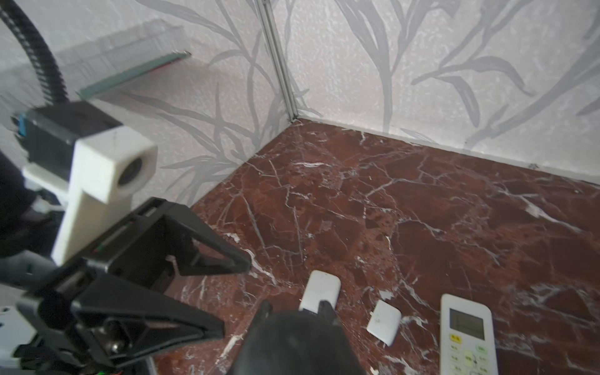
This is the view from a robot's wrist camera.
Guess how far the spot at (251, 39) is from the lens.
68.5 cm
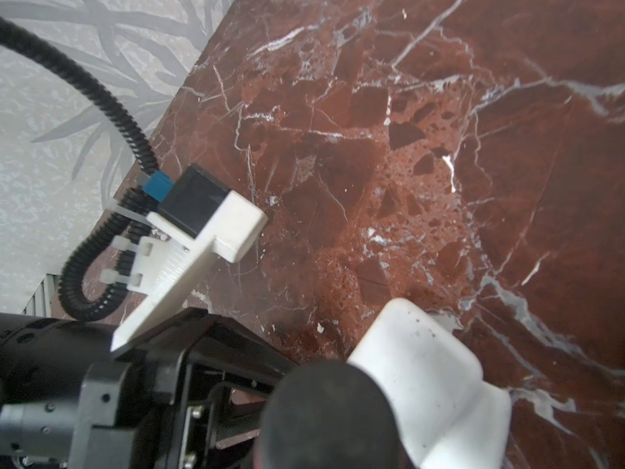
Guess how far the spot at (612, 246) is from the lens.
11.7 cm
